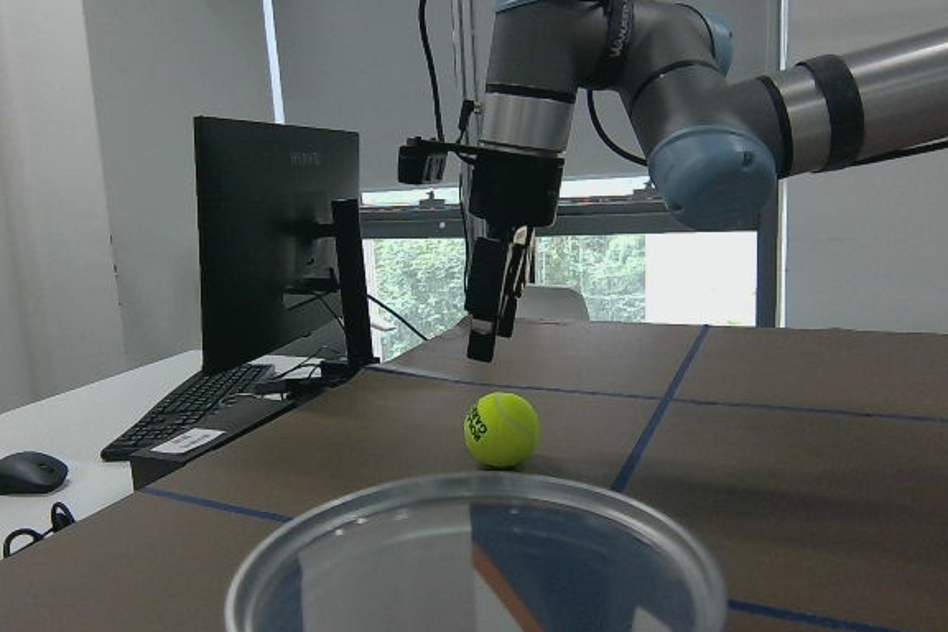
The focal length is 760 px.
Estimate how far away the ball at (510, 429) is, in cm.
66.9
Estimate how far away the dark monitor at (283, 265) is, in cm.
107.3
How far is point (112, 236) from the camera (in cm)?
215.0
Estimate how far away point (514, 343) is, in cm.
115.0
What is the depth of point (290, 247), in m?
1.11
